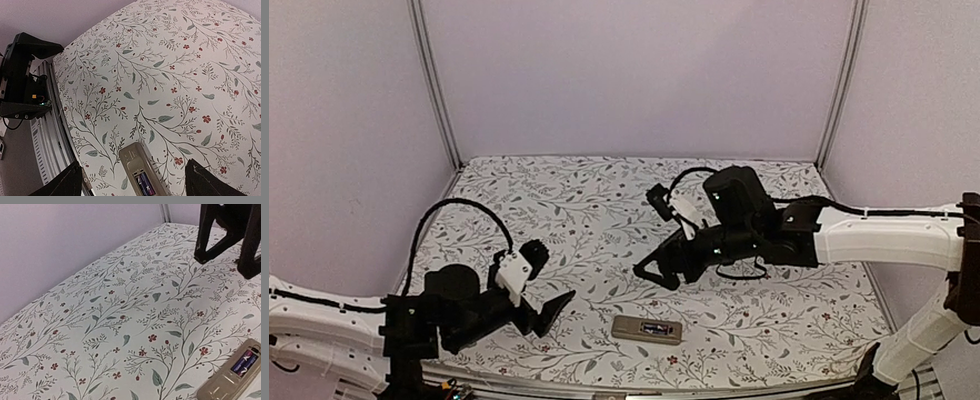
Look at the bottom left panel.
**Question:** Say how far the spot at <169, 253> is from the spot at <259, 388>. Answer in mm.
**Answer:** Best guess: 469 mm.

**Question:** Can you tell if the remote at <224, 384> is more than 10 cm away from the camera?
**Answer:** Yes

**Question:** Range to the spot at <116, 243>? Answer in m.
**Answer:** I'd estimate 0.773 m.

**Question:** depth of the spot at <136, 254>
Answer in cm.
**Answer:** 65.8 cm from the camera.

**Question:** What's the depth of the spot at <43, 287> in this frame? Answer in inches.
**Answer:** The camera is 24.8 in from the spot at <43, 287>.

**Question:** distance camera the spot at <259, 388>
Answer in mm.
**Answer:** 221 mm or so.

